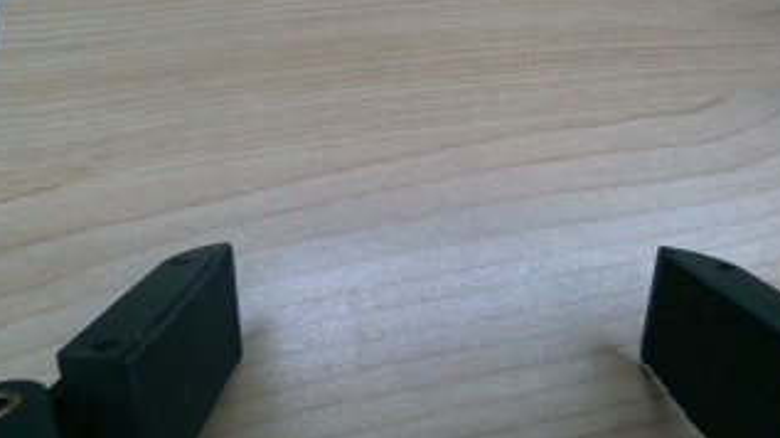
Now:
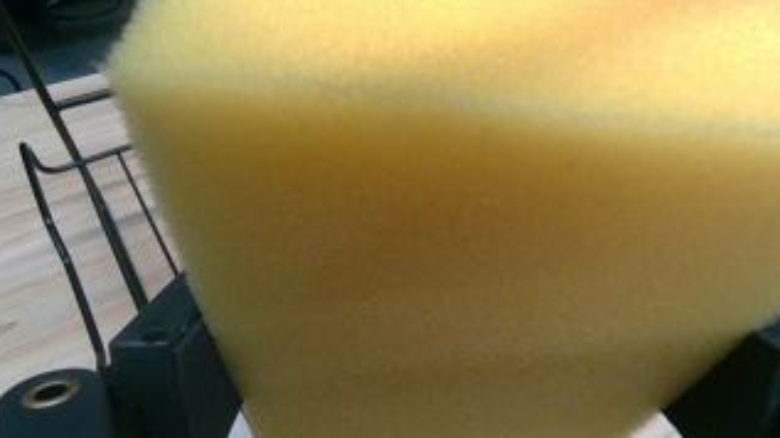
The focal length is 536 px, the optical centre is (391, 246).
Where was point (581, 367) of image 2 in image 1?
out of view
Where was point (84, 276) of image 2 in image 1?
out of view
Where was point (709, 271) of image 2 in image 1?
out of view
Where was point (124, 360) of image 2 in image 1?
on the gripper
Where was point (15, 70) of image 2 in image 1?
out of view
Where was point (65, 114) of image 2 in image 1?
out of view
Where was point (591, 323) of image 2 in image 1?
out of view
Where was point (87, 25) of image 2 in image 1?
out of view
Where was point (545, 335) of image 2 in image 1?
out of view
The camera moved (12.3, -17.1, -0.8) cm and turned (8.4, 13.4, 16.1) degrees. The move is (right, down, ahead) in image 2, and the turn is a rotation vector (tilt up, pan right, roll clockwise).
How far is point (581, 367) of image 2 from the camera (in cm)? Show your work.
In image 1: out of view, so can't triangulate
Depth ≈ 6.5 cm
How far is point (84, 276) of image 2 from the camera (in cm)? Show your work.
In image 1: out of view, so can't triangulate
Depth ≈ 25.6 cm
